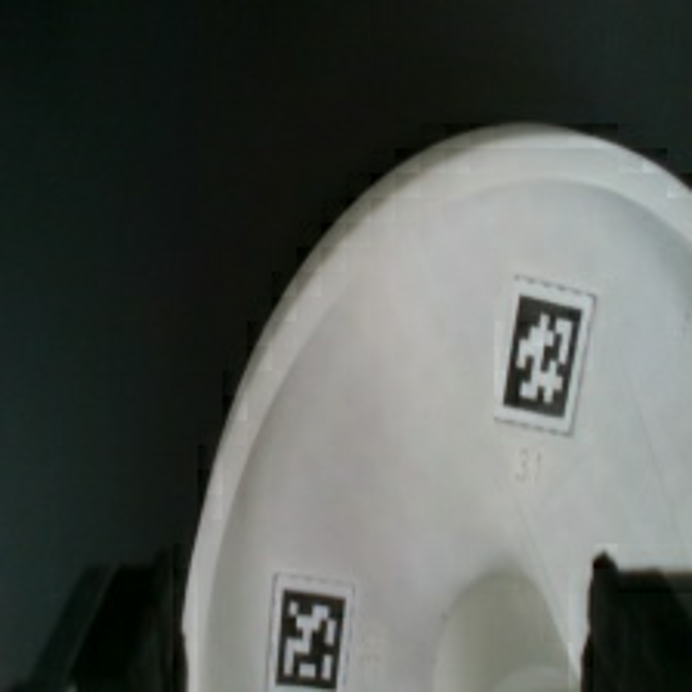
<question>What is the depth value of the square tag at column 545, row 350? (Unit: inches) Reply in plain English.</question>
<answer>6 inches from the camera.</answer>
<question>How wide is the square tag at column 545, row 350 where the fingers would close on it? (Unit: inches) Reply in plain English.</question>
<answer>My estimate is 1 inch.</answer>
